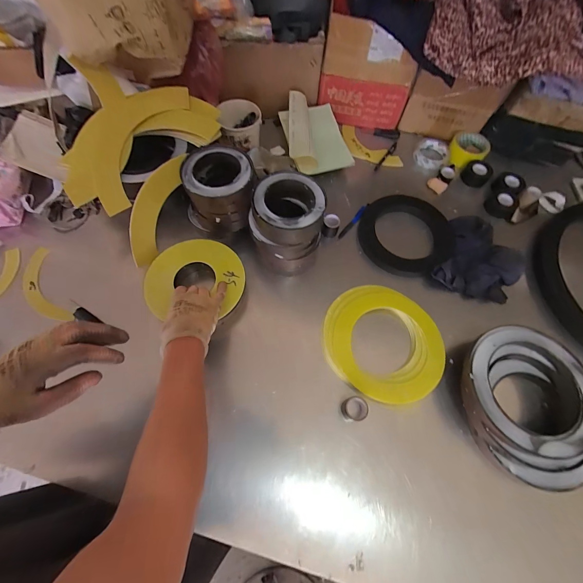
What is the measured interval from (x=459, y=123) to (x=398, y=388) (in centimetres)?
74.9

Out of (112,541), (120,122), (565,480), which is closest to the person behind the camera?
(112,541)

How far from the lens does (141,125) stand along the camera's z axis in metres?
0.627

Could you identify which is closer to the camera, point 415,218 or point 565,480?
point 565,480

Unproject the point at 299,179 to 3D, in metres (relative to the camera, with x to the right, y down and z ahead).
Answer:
(0.015, -0.213, 0.551)

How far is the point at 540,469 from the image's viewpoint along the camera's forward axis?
0.459m

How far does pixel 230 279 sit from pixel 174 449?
0.341m

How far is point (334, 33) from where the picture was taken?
0.662 m

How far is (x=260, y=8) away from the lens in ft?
2.416

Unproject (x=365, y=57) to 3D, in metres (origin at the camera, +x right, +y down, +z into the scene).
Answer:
(0.182, -0.573, 0.709)

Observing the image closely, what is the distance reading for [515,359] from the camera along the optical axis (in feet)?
1.799

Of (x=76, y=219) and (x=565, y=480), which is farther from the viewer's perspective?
(x=76, y=219)

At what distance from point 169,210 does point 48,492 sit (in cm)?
58.0

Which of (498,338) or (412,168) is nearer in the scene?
(498,338)

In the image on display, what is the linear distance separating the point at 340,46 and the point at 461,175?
45.2 centimetres

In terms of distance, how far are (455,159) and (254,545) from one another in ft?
3.183

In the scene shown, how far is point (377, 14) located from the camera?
2.187 feet

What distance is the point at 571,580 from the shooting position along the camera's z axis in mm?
440

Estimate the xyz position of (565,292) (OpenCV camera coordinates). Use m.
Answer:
(0.655, 0.002, 0.691)

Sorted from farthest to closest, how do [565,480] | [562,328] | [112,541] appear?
[562,328] → [565,480] → [112,541]

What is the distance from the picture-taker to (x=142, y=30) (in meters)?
0.565

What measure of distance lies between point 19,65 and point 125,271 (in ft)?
1.758

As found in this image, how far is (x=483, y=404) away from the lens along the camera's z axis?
484 mm
